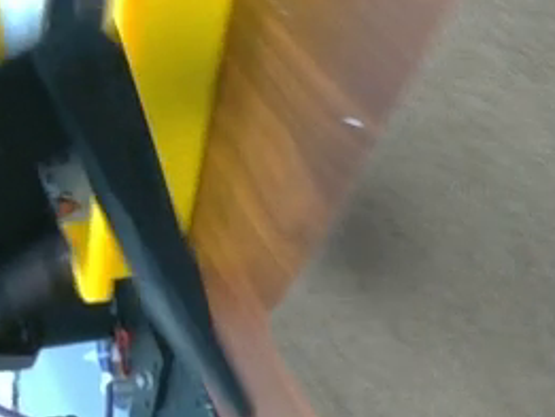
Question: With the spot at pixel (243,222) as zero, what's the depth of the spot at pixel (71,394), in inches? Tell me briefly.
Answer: It's 14.1in farther away.

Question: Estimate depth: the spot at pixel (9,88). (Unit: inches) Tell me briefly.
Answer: I'd say 8.9in.

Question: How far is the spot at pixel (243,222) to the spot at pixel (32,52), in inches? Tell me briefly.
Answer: roughly 8.9in

